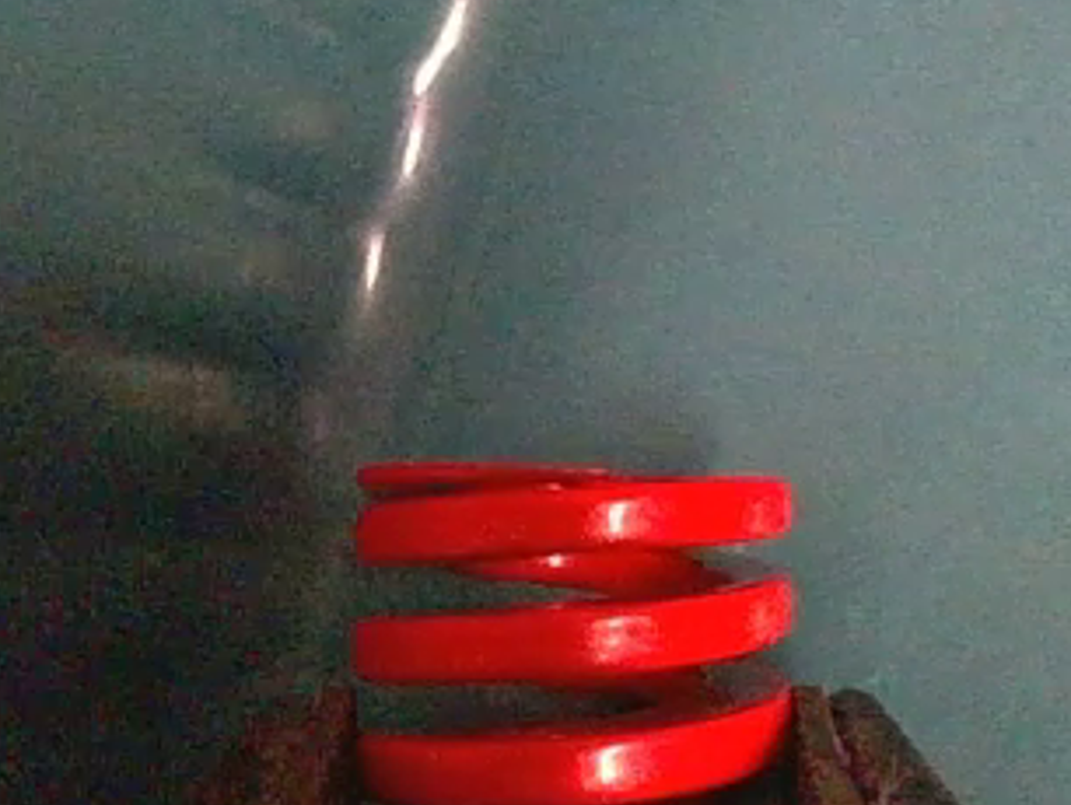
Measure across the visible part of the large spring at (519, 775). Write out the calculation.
Physical size: about 2.5 cm
Endpoints: (363, 772), (765, 780)
Size in the image = sqrt((765 - 363)^2 + (780 - 772)^2) = 402 px
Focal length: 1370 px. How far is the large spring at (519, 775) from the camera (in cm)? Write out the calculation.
Distance from the camera = focal length * physical size / size in the image = 1370 * 2.5 / 402 = 8.5 cm
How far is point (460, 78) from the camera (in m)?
0.126
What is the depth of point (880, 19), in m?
0.113
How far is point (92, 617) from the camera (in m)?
0.107
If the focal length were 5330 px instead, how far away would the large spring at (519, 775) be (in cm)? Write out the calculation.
Distance from the camera = focal length * physical size / size in the image = 5330 * 2.5 / 402 = 33.1 cm
